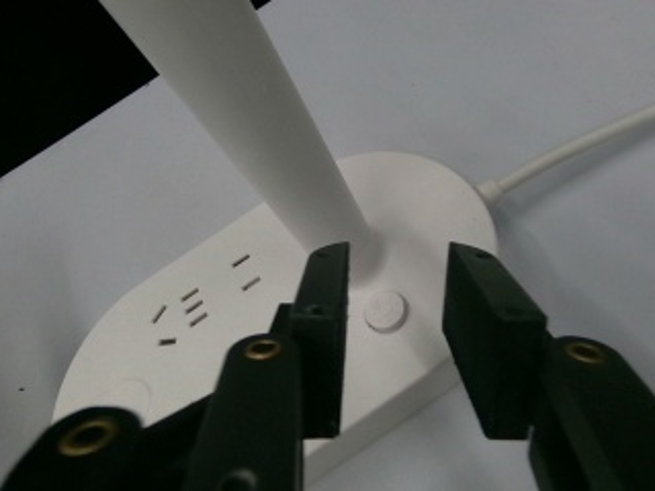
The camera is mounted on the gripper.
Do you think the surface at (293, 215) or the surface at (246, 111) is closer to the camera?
the surface at (246, 111)
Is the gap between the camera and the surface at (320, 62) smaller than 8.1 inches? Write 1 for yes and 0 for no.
0
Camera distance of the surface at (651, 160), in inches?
6.7 inches
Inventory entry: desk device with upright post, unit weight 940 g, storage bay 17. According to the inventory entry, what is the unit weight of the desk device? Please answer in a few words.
940 g
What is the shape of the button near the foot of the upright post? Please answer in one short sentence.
The button is round.
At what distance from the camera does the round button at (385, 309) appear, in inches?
5.7 inches
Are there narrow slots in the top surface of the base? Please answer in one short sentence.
Yes, there are several narrow slots in the top surface of the base.
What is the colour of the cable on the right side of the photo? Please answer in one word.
White
